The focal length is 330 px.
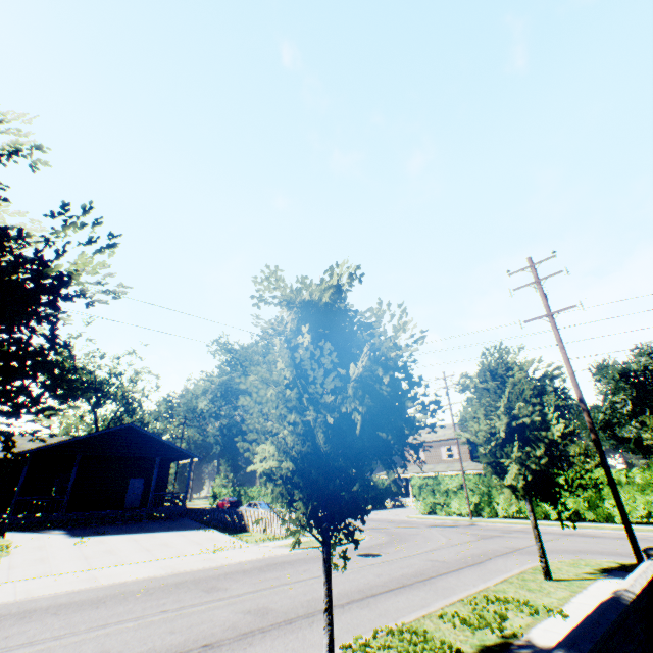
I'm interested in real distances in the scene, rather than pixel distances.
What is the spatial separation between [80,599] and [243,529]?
15810mm

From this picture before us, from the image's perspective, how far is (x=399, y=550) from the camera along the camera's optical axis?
1493 cm

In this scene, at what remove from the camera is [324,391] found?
5.25 metres

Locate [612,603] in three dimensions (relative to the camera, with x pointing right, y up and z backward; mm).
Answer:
(4835, -4680, -5516)

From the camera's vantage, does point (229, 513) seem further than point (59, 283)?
Yes

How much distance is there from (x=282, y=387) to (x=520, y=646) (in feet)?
20.5

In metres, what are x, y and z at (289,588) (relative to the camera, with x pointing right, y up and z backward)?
(-1.12, -7.87, -9.81)

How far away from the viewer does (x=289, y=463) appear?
5.29 m

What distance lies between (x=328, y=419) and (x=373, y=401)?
1.17m

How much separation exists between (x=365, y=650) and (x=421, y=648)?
38.8 inches

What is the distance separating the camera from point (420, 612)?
7.41m

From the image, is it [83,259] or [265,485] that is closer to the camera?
[83,259]

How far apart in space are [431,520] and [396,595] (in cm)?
1984

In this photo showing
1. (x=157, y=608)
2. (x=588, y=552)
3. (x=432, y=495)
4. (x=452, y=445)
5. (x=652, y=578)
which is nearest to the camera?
(x=652, y=578)

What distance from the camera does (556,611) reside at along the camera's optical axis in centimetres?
716

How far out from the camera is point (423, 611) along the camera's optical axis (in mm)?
7465

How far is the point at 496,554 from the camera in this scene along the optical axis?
13445 mm

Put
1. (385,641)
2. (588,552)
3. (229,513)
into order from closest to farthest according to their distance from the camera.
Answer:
(385,641)
(588,552)
(229,513)

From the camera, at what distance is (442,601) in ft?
27.7

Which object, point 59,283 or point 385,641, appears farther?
point 385,641

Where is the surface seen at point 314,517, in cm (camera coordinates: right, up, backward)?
(-19, -314, -535)

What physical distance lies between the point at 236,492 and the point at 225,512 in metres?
32.9

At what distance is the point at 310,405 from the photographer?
19.5ft
